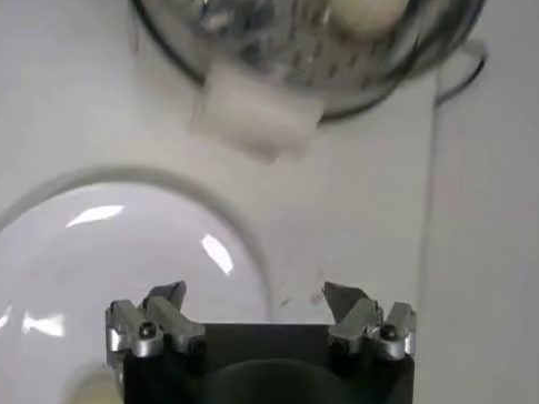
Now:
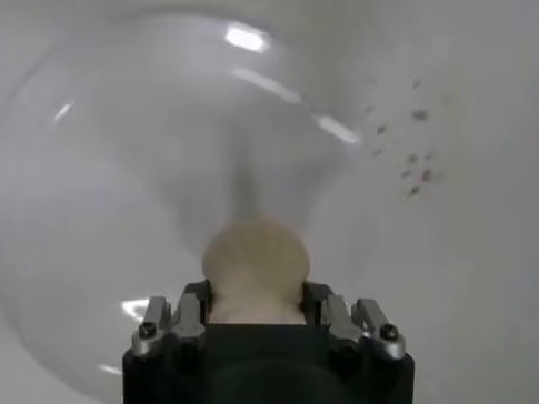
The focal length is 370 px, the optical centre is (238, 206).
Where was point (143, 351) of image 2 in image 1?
on the gripper
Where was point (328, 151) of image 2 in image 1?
[241, 311]
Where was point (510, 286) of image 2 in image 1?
out of view
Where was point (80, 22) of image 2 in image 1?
[87, 164]
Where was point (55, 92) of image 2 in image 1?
[49, 218]
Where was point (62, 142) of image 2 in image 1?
[42, 255]
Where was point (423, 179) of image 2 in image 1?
hidden
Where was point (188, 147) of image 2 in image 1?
[138, 281]
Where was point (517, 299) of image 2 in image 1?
out of view
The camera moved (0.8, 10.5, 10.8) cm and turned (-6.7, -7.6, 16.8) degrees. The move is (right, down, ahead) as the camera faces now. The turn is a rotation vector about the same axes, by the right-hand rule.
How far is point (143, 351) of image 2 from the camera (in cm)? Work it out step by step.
Match in image 1: it moves with the camera, so can't triangulate
Depth ≈ 14.1 cm
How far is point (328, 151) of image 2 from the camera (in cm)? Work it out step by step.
Match in image 1: (241, 311)
Lens distortion: small
Corrected for the turn = (241, 311) rotated by (6.7, 7.6, -16.8) degrees = (313, 255)
Shift in y = 255 - 151 = 104 px
Pixels from centre = 255 - 206 = 49 px
Depth = (focal length · move down - pixels from centre · move ahead) / shift = (370 · 10.5 - 49 · 10.8) / 104 = (3885 - 529.2) / 104 = 3355.8 / 104 = 32.3 cm
